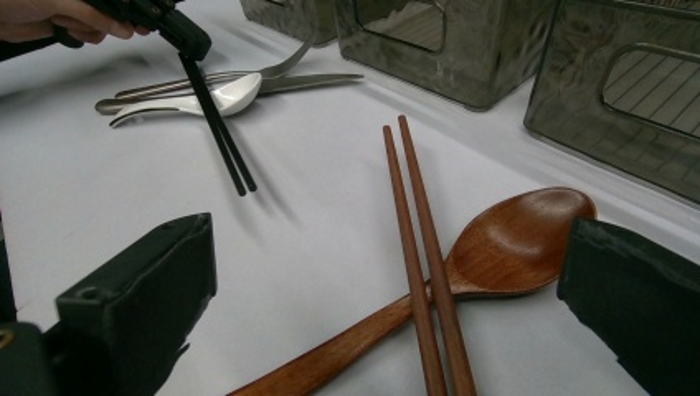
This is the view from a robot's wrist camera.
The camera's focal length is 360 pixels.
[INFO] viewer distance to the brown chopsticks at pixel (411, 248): 0.148 meters
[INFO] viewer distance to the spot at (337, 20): 0.291 meters
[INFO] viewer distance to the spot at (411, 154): 0.189 meters
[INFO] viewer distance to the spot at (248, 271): 0.173 meters
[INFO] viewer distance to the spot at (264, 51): 0.348 meters
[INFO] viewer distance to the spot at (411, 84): 0.267 meters
